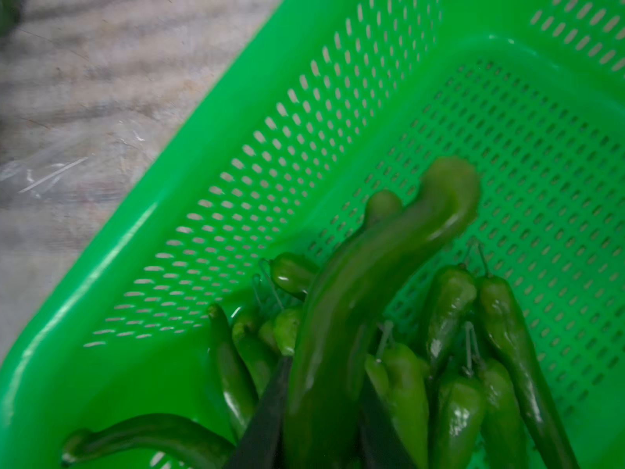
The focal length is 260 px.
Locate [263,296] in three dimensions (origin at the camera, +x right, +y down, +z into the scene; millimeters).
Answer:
(-34, 39, 182)

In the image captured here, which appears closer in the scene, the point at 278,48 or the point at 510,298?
the point at 278,48

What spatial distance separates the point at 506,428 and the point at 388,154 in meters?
0.15

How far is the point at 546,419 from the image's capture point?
0.13 metres

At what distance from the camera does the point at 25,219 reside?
249mm

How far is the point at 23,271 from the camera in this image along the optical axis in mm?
244

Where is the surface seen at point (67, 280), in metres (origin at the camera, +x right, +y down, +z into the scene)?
(-0.100, 0.017, 0.109)

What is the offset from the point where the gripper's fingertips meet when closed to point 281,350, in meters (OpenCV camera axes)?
(-0.020, 0.013, 0.052)

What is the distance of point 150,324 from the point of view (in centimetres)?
14.8

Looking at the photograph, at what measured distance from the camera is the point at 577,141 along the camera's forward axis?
0.15 m

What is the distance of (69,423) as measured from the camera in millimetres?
130

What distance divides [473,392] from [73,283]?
0.18 m

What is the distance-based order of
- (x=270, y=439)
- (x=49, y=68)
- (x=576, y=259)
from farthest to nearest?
(x=49, y=68)
(x=576, y=259)
(x=270, y=439)

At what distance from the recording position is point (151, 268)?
124 mm

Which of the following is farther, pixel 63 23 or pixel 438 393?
pixel 63 23

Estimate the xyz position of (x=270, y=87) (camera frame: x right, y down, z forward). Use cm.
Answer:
(-1.8, -5.7, 10.7)

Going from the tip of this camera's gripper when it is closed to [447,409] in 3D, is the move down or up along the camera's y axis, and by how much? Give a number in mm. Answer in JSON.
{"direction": "down", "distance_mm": 28}

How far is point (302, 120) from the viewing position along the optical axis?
0.13 meters

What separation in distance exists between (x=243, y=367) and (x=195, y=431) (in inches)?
1.37

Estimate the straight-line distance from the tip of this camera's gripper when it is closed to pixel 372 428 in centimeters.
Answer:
3.4

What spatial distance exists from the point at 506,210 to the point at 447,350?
89 mm

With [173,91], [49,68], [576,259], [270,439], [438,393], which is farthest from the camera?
[49,68]

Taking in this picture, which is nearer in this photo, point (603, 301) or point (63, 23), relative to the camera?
point (603, 301)

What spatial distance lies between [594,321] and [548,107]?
0.396 feet

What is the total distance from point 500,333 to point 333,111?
140 mm

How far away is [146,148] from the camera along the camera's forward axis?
22.8 centimetres

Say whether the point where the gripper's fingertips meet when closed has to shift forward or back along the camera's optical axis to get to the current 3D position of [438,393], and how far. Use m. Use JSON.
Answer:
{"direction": "forward", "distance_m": 0.032}
